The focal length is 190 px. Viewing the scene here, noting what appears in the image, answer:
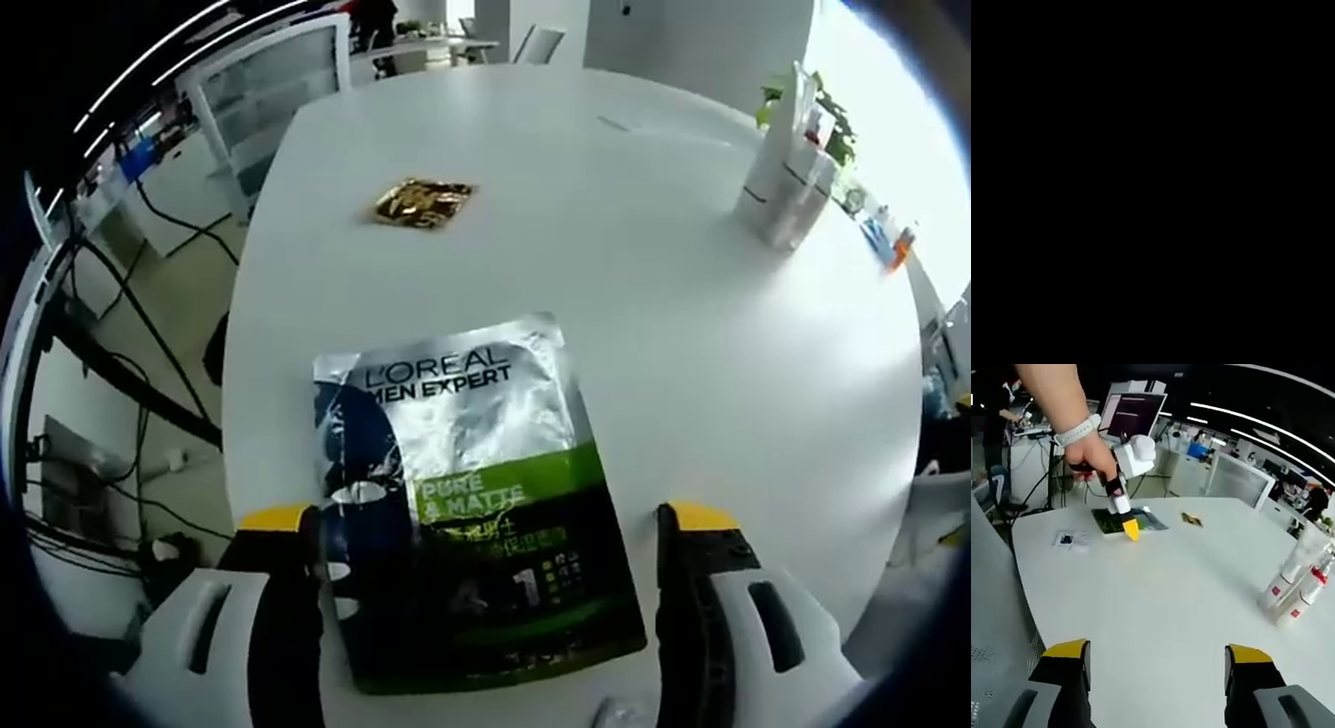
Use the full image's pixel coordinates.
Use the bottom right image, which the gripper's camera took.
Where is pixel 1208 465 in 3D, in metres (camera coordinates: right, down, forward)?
(0.773, -1.162, 2.389)

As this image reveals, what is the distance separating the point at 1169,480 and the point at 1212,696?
3.882 meters

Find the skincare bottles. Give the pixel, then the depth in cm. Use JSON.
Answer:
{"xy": [1296, 579], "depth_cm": 25.8}

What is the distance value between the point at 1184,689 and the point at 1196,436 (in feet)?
18.158

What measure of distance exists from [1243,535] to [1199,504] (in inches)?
8.11

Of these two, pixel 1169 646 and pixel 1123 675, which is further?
pixel 1169 646

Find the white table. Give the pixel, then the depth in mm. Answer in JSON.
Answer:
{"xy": [1190, 602], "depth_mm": 273}

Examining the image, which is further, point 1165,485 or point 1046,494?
point 1165,485

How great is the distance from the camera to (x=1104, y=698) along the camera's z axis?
5.23 inches

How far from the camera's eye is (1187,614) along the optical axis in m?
0.252

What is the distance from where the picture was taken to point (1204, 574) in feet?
1.112

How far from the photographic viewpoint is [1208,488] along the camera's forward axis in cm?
125.1

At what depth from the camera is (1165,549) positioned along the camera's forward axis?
1.221 feet

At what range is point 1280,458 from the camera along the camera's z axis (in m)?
3.769

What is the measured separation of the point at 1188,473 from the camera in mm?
2683

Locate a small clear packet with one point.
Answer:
(1069, 539)

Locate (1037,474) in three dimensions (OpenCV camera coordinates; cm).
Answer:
(-99.8, -63.8, 130.9)

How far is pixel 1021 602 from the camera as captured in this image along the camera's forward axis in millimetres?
197

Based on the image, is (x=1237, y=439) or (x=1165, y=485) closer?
(x=1165, y=485)

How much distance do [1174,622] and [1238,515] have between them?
2.223 feet
